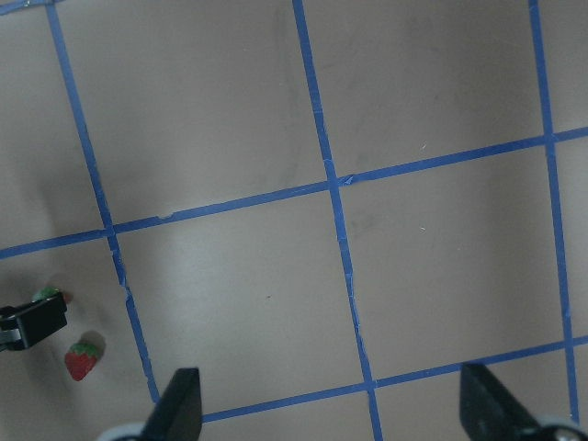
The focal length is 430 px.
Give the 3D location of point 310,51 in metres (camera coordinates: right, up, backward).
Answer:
(0.015, 0.169, -0.422)

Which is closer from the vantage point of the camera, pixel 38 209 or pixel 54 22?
pixel 54 22

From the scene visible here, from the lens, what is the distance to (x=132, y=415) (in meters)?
0.48

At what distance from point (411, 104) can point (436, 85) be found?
0.102 ft

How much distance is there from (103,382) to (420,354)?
1.157 feet

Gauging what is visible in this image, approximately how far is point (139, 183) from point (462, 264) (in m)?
0.35

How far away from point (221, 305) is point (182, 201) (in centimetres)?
11.9

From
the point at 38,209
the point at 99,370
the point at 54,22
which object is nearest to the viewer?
the point at 54,22

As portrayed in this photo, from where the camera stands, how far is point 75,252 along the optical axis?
44.6 cm

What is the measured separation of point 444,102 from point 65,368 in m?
0.49

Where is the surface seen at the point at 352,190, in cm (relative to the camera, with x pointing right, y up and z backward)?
(6.0, 3.3, -44.5)

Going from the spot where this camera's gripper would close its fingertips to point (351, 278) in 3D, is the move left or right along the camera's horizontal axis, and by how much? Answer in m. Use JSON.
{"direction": "right", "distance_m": 0.048}

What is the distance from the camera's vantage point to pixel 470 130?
438mm

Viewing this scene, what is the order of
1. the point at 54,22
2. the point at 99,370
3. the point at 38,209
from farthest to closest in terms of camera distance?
the point at 99,370, the point at 38,209, the point at 54,22

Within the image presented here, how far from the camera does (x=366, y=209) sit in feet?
1.47

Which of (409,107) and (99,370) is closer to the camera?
(409,107)

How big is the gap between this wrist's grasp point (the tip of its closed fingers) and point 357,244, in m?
0.30

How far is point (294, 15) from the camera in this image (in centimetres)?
41.6

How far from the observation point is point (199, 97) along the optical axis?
16.76 inches

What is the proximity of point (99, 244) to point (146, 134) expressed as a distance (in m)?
0.13

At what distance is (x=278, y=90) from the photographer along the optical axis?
0.43 metres

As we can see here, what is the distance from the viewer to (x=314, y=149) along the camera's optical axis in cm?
43.7

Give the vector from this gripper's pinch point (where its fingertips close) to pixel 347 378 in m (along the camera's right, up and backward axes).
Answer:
(0.047, -0.117, -0.317)

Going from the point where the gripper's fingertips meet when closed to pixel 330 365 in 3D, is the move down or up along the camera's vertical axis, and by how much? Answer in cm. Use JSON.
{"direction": "down", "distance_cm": 10.2}

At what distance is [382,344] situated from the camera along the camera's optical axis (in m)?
0.47

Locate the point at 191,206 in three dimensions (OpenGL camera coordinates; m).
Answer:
(-0.108, 0.016, -0.443)

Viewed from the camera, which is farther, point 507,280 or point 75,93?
point 507,280
